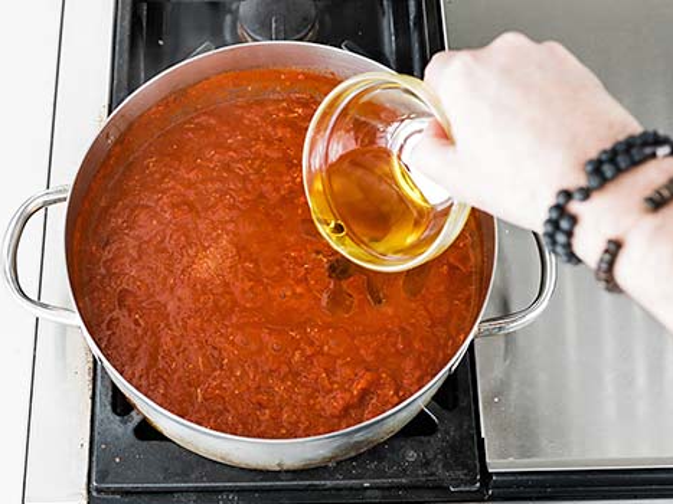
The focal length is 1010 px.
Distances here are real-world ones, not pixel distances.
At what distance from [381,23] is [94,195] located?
1.32 feet

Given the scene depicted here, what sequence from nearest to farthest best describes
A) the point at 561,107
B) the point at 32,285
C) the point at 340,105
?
the point at 561,107, the point at 340,105, the point at 32,285

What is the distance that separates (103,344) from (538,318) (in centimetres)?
44

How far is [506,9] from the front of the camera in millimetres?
1198

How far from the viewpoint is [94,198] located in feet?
3.36

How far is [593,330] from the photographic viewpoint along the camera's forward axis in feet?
3.45

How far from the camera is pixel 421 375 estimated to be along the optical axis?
0.96m

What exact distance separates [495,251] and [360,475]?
25cm

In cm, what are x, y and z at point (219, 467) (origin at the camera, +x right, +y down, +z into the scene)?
(-11, 20, 95)

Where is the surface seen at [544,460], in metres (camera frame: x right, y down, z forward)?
(0.20, 0.20, 0.98)

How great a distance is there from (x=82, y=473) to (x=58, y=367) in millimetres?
113

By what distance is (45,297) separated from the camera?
1.04 meters

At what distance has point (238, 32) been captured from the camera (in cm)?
116

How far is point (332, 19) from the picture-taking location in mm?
1189

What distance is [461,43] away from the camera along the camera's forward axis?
116cm

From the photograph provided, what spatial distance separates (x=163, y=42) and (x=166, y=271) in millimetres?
318

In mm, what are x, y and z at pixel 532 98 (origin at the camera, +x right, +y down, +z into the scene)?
(125, -98, 654)

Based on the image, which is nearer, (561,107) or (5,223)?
(561,107)

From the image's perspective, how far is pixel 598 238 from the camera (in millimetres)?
626

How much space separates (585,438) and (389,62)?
1.55 feet

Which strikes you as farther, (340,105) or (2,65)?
(2,65)

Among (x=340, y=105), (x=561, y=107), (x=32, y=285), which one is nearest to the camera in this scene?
(x=561, y=107)

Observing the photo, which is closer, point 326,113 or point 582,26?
point 326,113
